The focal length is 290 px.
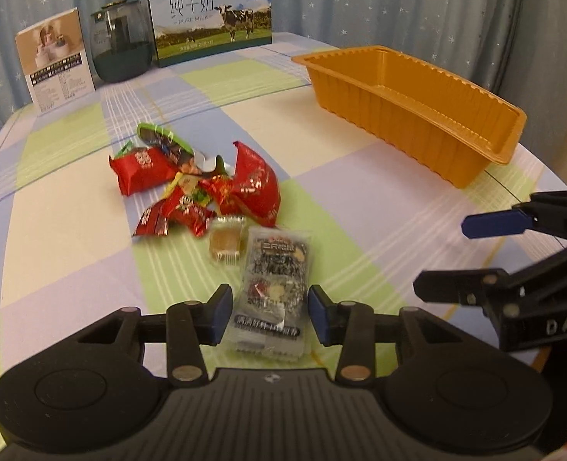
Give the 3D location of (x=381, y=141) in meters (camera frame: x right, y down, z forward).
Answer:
(0.113, -0.101, 0.306)

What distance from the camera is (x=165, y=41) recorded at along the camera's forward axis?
451mm

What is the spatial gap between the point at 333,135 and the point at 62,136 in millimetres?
382

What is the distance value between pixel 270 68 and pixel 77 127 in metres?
0.34

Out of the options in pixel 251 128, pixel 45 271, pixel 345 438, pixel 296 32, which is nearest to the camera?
pixel 345 438

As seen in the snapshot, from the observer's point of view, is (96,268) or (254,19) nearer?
(96,268)

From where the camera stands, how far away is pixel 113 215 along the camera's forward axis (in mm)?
222

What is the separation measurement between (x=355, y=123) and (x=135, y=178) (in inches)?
9.90

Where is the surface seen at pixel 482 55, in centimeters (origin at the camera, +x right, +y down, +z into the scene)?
(91.0, -77.2, 88.1)

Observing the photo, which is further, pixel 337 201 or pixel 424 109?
pixel 424 109

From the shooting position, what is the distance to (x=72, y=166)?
0.879 ft

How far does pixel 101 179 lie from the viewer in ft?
0.83

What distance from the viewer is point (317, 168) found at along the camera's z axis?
10.61 inches

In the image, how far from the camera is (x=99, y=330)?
74mm

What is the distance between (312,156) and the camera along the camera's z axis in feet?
0.93

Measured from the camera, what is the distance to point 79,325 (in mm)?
155

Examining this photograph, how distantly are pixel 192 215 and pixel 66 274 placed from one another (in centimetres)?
11.8

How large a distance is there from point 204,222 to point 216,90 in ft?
0.90

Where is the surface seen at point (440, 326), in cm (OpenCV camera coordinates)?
(5.1, 3.1, 8.0)

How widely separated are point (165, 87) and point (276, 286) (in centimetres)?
40.9

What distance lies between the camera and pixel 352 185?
255 millimetres

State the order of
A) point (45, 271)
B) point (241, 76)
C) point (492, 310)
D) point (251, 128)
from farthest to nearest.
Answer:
point (241, 76), point (251, 128), point (45, 271), point (492, 310)

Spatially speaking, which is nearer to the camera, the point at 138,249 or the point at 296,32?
the point at 138,249
